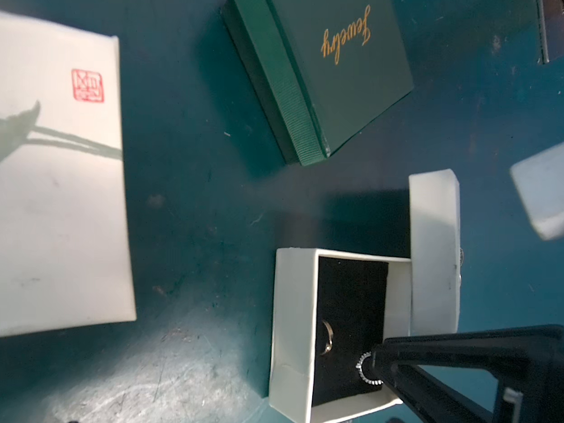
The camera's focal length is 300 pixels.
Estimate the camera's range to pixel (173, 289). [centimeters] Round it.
14
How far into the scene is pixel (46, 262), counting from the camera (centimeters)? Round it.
8
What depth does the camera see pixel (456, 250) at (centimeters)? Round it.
19
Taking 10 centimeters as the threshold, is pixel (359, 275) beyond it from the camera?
Yep.
